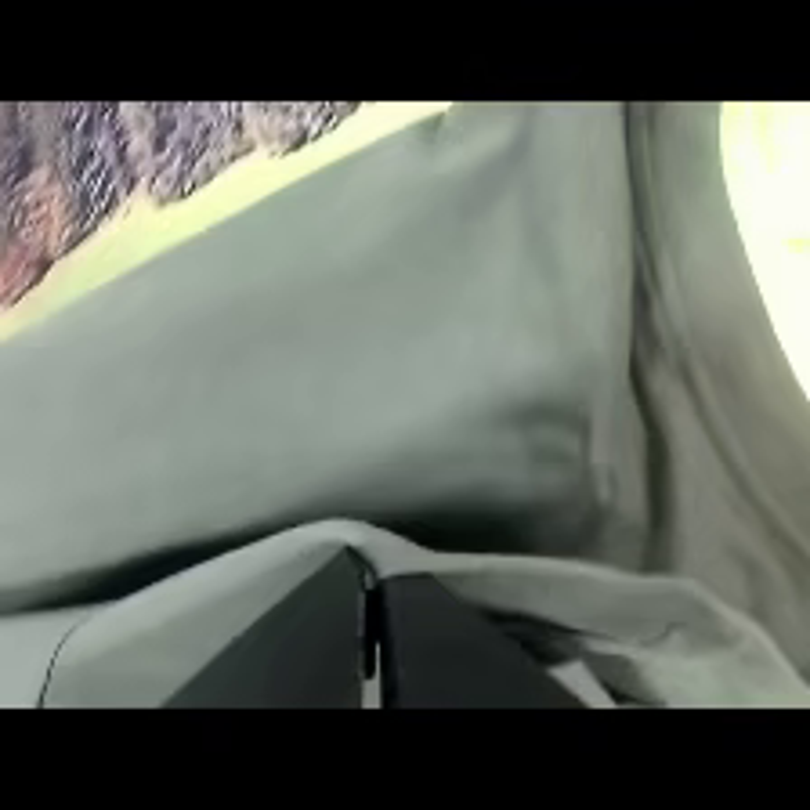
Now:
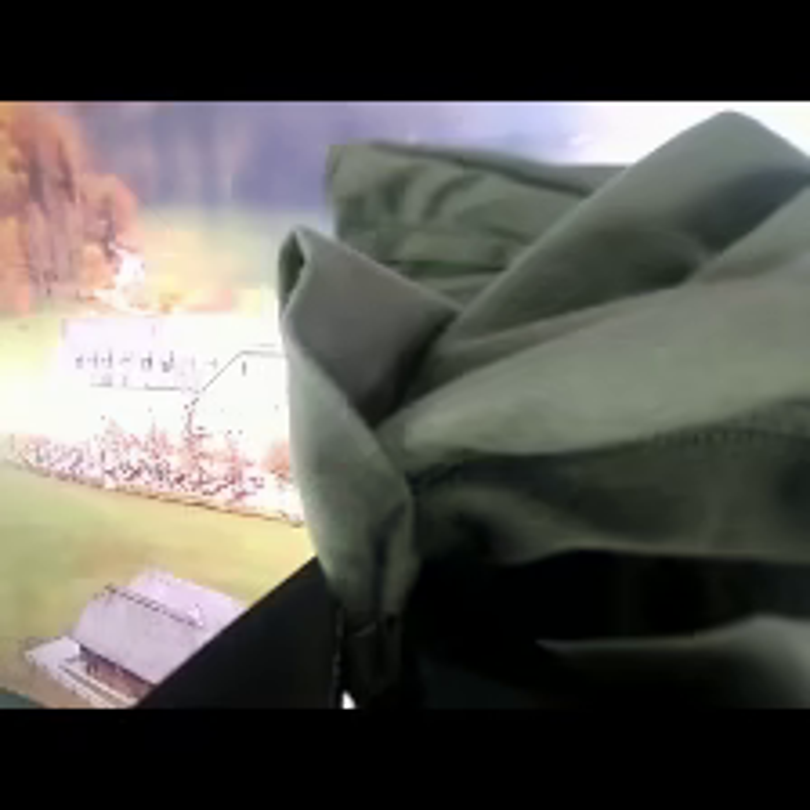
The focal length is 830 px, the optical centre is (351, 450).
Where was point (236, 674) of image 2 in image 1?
on the gripper
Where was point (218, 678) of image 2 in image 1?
on the gripper
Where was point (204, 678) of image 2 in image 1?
on the gripper
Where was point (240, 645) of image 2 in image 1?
on the gripper
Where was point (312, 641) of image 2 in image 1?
on the gripper
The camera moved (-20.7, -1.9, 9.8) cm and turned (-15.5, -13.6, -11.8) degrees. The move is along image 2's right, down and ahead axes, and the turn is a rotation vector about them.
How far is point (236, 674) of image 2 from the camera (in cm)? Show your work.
In image 1: it moves with the camera, so can't triangulate
Depth by eye ≈ 10.7 cm
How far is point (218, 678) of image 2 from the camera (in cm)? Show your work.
In image 1: it moves with the camera, so can't triangulate
Depth by eye ≈ 10.6 cm
